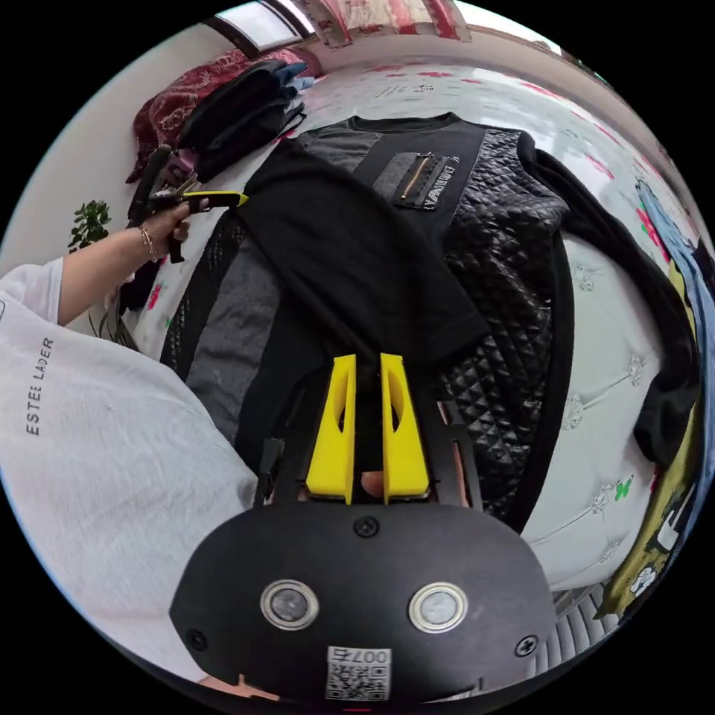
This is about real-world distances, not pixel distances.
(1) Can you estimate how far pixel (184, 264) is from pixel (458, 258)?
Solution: The segment joining pixel (458, 258) and pixel (184, 264) has a length of 0.532 meters.
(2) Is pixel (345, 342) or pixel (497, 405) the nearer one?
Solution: Comparing pixel (345, 342) and pixel (497, 405), the smaller distance from the camera belongs to pixel (497, 405).
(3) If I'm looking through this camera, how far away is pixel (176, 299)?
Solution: From where the picture was taken, pixel (176, 299) is about 0.327 meters away.
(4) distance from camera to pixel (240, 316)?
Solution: Pixel (240, 316) sits 0.222 meters from the camera.
